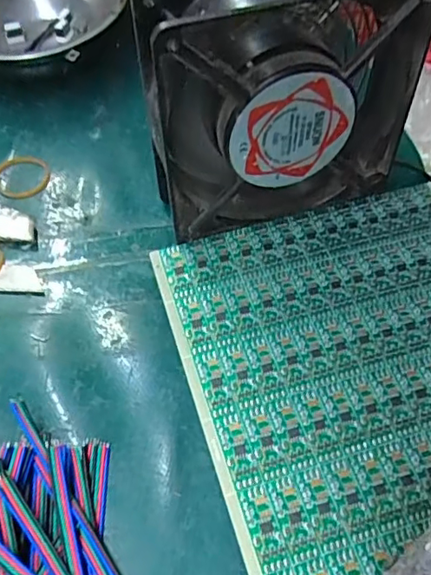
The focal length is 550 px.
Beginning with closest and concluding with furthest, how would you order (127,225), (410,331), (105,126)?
(410,331) < (127,225) < (105,126)

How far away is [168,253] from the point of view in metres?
0.287

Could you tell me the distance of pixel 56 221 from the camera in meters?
0.308

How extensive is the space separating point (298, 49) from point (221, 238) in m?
0.098

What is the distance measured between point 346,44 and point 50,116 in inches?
7.42

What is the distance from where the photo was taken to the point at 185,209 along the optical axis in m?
0.278

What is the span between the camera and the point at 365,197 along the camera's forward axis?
307 mm

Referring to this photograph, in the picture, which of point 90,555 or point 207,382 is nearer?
point 90,555

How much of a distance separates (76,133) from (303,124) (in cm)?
15.8

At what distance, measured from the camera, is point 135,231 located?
30.4 centimetres

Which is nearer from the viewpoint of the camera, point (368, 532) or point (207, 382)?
point (368, 532)

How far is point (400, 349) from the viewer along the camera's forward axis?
25.5 cm

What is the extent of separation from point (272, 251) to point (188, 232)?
0.147ft

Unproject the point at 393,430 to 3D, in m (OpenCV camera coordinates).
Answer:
(0.076, 0.061, 0.233)

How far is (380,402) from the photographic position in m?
0.240

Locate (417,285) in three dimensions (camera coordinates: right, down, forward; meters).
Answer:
(0.101, -0.001, 0.276)

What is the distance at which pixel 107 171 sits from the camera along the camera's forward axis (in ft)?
1.086

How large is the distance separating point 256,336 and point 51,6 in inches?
11.65

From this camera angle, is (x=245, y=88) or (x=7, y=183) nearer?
(x=245, y=88)

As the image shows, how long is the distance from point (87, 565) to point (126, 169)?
0.714ft

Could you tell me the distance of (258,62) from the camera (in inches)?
9.42

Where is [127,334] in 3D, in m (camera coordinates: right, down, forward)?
(-0.042, 0.022, 0.263)

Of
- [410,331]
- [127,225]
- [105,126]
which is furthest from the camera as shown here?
[105,126]
